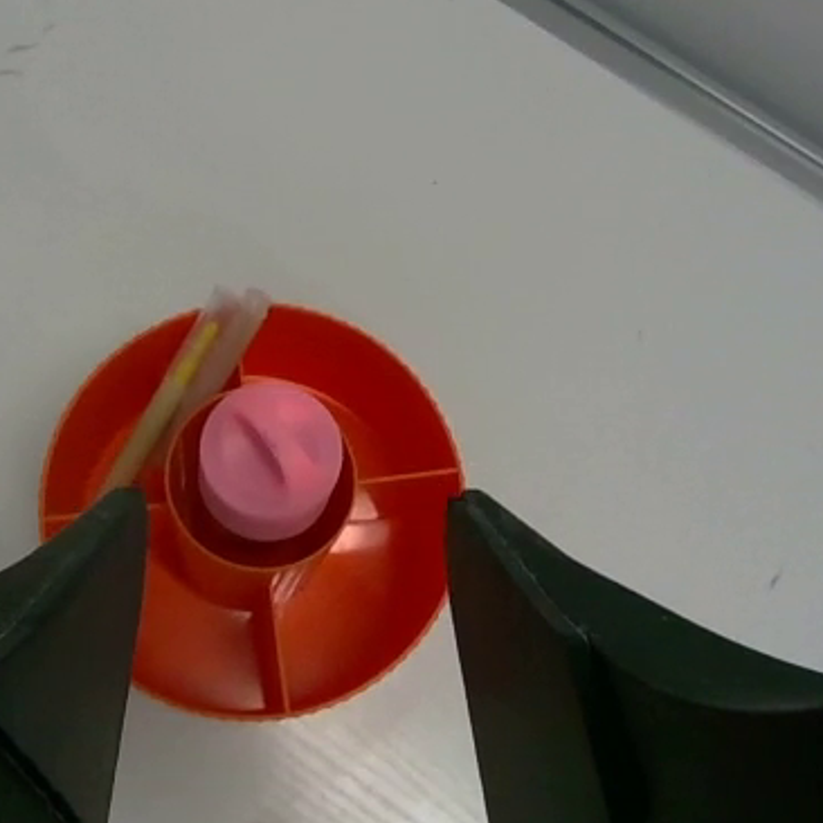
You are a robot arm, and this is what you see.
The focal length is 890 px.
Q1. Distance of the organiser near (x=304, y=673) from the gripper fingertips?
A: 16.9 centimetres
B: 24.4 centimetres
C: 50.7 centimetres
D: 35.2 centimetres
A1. A

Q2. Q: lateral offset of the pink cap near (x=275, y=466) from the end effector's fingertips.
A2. 0.6 centimetres left

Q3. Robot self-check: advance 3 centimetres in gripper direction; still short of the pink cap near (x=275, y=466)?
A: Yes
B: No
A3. A

